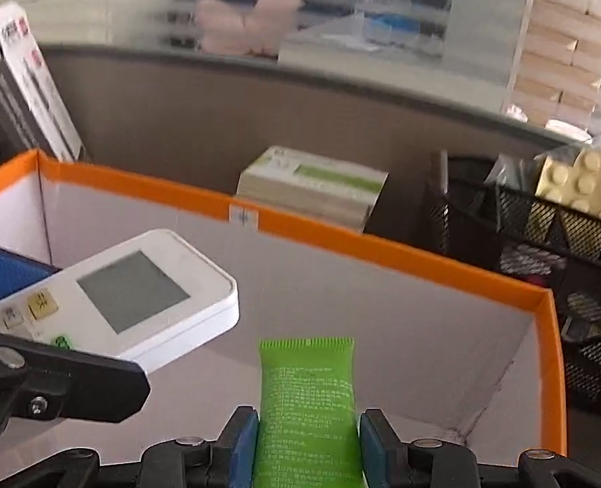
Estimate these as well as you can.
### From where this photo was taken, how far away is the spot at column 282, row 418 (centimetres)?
13.7

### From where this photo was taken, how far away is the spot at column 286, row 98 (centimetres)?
37.2

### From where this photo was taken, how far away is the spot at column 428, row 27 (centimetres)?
32.3

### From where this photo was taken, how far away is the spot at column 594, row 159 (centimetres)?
30.7

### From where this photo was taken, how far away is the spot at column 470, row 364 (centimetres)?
23.3

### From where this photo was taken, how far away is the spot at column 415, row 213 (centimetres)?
37.5

